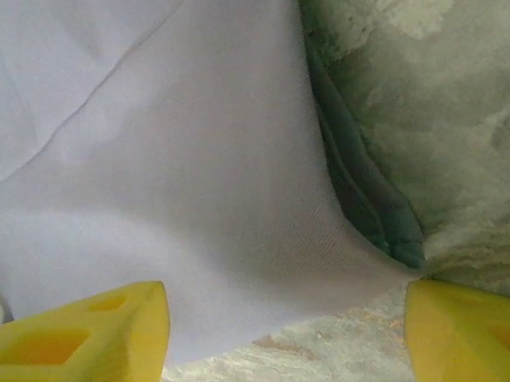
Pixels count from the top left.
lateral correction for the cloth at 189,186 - left 28 mm
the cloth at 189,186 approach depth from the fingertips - 44 mm
